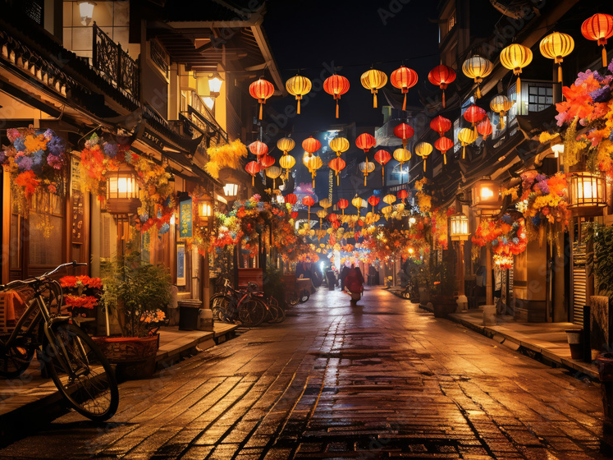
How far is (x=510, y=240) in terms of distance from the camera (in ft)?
58.6

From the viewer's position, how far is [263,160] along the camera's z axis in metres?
29.6

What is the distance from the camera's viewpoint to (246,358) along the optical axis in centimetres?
1313

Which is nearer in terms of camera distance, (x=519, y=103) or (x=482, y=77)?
(x=482, y=77)

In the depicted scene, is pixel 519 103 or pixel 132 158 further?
pixel 519 103

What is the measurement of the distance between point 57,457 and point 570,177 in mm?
9107

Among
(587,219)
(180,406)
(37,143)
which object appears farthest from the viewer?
(587,219)

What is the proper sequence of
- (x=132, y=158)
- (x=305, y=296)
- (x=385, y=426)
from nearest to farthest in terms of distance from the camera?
(x=385, y=426)
(x=132, y=158)
(x=305, y=296)

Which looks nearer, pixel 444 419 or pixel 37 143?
pixel 444 419

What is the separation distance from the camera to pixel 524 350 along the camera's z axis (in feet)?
46.3

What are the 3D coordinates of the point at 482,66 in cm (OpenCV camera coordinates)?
(450, -415, 1660)

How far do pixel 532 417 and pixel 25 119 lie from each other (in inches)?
383

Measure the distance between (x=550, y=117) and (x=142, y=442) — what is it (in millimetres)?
14611

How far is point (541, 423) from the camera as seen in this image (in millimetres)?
6865

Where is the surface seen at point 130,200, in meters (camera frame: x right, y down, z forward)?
(-3.30, -0.56, 12.54)

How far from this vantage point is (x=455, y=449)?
18.7ft

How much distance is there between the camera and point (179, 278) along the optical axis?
22.4 m

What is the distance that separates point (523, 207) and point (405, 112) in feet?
154

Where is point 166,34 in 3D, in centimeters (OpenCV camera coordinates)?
(-414, -577, 1976)

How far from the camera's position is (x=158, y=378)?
1085 centimetres

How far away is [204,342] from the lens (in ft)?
54.4

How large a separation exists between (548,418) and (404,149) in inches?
801

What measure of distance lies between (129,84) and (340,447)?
535 inches
